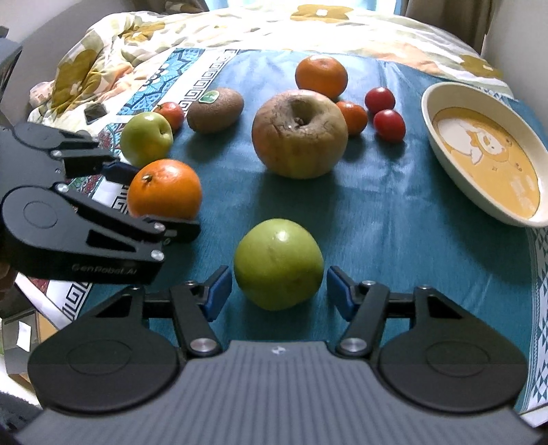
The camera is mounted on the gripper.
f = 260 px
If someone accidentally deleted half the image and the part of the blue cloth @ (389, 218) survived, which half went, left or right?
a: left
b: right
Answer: a: left
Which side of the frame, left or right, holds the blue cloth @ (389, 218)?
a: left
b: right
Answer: b: right
